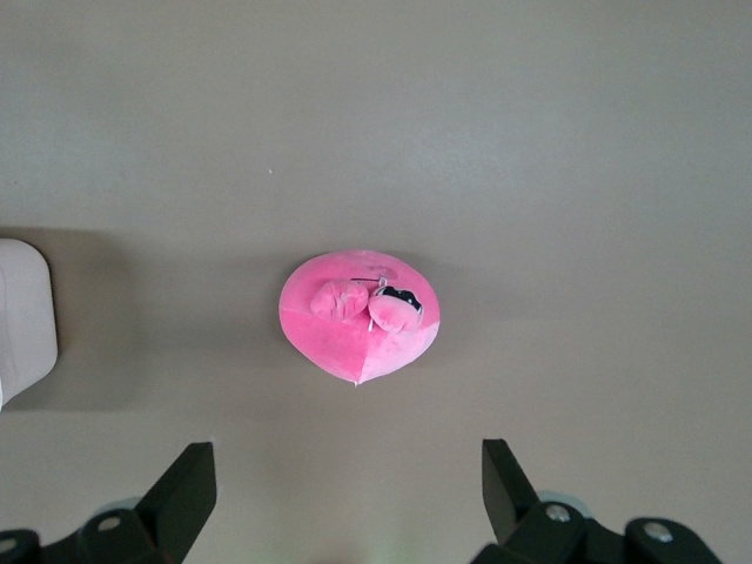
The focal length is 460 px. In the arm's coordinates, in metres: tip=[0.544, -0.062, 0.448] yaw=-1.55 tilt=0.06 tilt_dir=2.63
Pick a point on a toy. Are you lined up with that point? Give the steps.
Toy: pixel (358, 310)
Going straight down, the gripper lands at: (374, 293)
Offset right in the picture ≈ -0.015 m
Offset up in the picture ≈ -0.017 m
Picture right, in the arm's axes = (cos(yaw), sin(yaw)) = (cos(-1.55), sin(-1.55)) = (0.021, -1.000)
Picture up, in the arm's axes = (-sin(yaw), cos(yaw)) = (1.000, 0.021)
Move = offset right × picture right + offset up × picture up = -0.015 × (0.021, -1.000) + (-0.017) × (1.000, 0.021) = (-0.017, 0.015) m
Target = tip + move = (0.544, -0.062) + (-0.017, 0.015) = (0.527, -0.047) m
Length of the move = √((-0.017)² + 0.015²) = 0.023 m
Lined up (within 0.02 m)? 0.023 ≥ 0.02, so no
